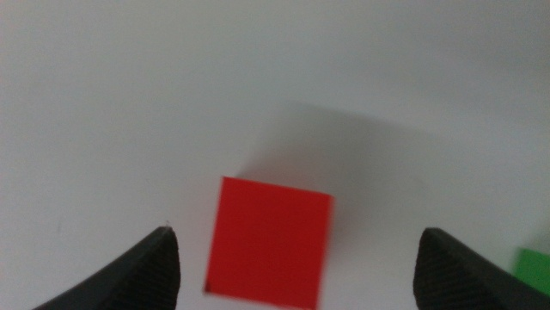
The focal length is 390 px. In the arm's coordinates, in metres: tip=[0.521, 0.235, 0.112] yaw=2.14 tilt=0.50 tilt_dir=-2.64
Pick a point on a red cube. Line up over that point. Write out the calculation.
Red cube: at (268, 251)
Going straight down, the gripper lands at: (284, 250)
Offset right in the image ≈ -0.007 m
Offset up in the image ≈ 0.000 m
Image right, in the arm's axes = (cos(yaw), sin(yaw)) = (cos(2.14), sin(2.14)) = (-0.539, 0.842)
Image up, in the arm's axes = (-sin(yaw), cos(yaw)) = (-0.842, -0.539)
Move = offset right × image right + offset up × image up = -0.007 × (-0.539, 0.842) + 0.000 × (-0.842, -0.539) = (0.004, -0.006) m
Goal = tip + move = (0.521, 0.235) + (0.004, -0.006) = (0.525, 0.229) m
Length of the move = √(0.004² + (-0.006)²) = 0.007 m
Lined up already (within 0.02 m)? 0.007 < 0.02, so yes
